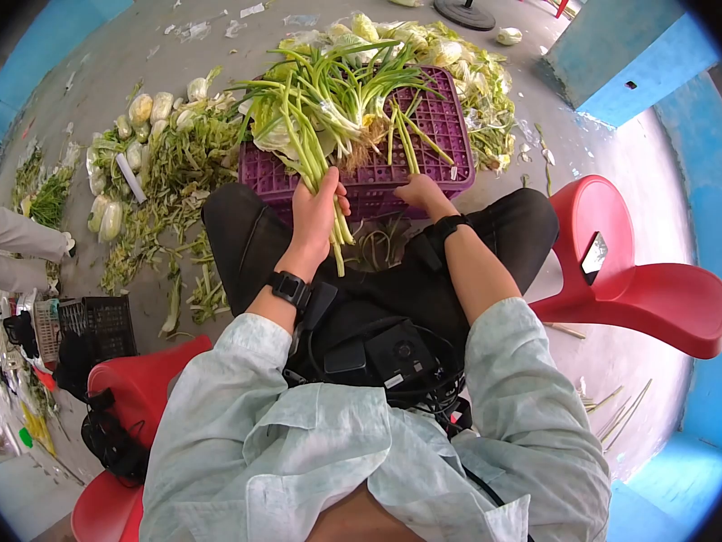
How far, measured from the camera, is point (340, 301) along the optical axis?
0.423 meters

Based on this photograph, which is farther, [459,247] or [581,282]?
[581,282]

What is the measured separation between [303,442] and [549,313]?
0.804 meters

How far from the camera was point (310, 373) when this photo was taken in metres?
0.353

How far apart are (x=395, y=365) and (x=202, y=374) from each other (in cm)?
25.7

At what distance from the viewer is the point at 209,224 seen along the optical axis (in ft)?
1.595

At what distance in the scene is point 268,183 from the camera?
63.1 cm

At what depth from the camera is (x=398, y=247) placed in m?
1.004

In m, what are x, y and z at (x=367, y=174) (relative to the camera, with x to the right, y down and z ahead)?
(0.015, -0.230, 0.637)

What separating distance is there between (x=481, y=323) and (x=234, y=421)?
0.325 m

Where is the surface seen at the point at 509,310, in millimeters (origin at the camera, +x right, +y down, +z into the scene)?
(185, 48, 309)

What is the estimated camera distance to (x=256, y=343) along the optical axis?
1.070 ft

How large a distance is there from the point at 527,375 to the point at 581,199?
2.098ft

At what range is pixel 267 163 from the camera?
2.086 ft

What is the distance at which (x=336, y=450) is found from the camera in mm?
203

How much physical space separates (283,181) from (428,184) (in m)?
0.348

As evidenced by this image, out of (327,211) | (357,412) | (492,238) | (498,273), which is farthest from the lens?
(492,238)

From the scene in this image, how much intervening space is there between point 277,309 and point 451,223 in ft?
0.938

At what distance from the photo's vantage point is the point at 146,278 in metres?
0.992

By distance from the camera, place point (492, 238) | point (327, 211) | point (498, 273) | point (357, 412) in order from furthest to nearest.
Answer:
point (492, 238) → point (327, 211) → point (498, 273) → point (357, 412)

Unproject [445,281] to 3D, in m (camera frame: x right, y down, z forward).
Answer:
(0.135, 0.017, 0.431)

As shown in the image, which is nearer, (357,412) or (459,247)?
(357,412)

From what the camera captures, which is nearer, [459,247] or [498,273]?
[498,273]
